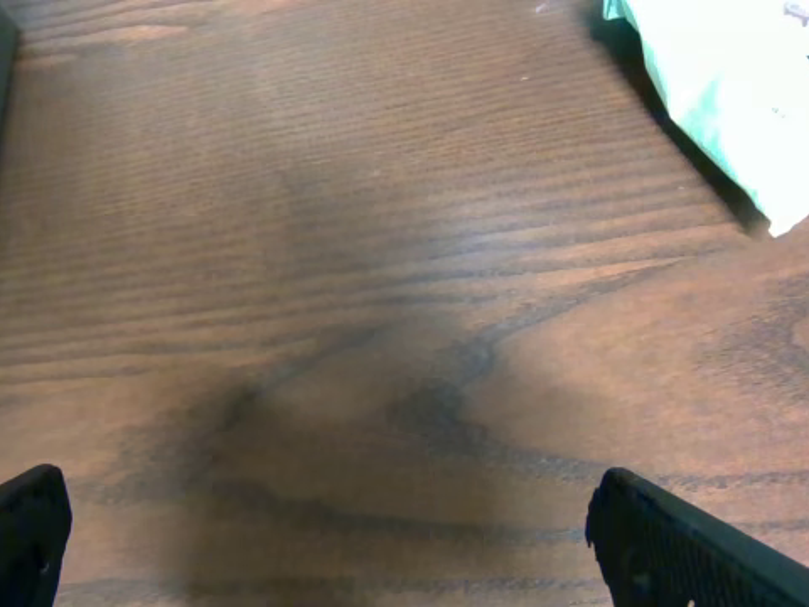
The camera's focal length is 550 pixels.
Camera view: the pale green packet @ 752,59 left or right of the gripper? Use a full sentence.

With respect to the fingers, the pale green packet @ 752,59 is located on the right.

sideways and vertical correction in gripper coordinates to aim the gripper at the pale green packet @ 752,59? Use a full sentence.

In the gripper's own frame, pointing the fingers straight at the pale green packet @ 752,59 calls for a shift of 14.3 centimeters right and 6.6 centimeters up.

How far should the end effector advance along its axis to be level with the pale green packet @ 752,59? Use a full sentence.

The approach depth from the fingertips to the pale green packet @ 752,59 is about 12.7 centimeters.

